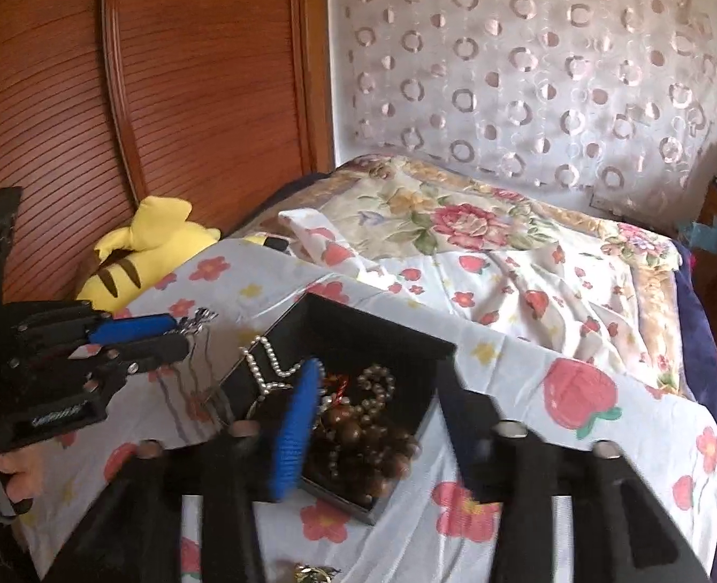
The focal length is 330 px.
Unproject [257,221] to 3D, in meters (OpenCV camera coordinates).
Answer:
(-0.309, -0.210, 0.960)

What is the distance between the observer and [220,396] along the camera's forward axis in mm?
204

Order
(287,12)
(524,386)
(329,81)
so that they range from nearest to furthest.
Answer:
(524,386) < (287,12) < (329,81)

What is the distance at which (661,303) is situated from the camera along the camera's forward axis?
63.4 cm

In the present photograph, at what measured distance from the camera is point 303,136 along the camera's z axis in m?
1.189

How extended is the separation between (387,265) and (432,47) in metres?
1.526

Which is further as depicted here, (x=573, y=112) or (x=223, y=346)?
(x=573, y=112)

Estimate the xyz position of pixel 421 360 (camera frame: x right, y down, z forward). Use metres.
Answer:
(0.045, 0.050, 0.234)

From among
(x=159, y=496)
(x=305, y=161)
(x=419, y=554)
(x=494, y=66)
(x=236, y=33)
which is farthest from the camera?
(x=494, y=66)

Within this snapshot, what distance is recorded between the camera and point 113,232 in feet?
1.775

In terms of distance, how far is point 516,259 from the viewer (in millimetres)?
808

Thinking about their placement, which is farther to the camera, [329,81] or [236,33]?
[329,81]

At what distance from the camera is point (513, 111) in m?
1.493

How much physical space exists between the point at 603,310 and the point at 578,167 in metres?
1.300

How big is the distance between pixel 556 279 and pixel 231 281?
0.747 m

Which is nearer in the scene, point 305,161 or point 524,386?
point 524,386

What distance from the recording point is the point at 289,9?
0.842m

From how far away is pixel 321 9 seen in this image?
1.488 meters

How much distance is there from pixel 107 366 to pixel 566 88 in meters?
1.999

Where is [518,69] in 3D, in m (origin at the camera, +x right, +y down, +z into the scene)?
(0.845, -1.202, 1.326)

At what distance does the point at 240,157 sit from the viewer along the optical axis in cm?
97.5

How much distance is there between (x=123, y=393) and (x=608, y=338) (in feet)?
2.741

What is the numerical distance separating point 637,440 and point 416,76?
204.1 cm
